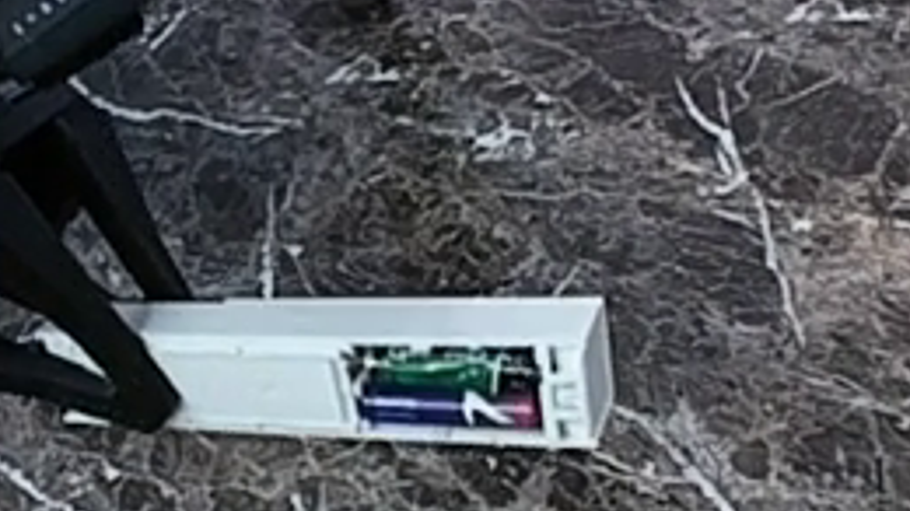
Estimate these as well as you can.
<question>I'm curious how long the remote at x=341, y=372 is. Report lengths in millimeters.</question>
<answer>roughly 112 millimeters</answer>
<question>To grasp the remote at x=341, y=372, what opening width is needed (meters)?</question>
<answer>roughly 0.034 meters</answer>
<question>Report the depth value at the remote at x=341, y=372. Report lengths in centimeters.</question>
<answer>roughly 28.5 centimeters</answer>
